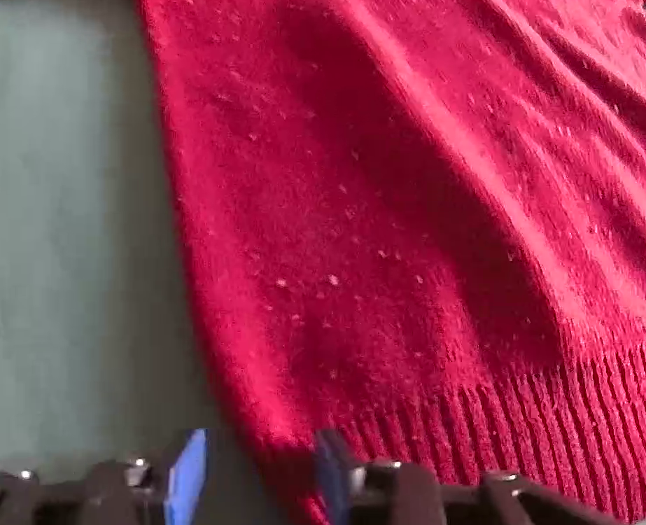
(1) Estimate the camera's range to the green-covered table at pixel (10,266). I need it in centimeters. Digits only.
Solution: 19.1
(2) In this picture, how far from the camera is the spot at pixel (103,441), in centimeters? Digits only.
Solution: 16.1
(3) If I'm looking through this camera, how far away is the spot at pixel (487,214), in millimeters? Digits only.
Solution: 208
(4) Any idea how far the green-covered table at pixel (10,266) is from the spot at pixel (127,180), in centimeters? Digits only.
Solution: 6.5
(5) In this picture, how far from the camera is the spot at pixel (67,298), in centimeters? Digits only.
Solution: 18.8
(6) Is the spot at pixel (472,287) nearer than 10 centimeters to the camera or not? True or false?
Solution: false
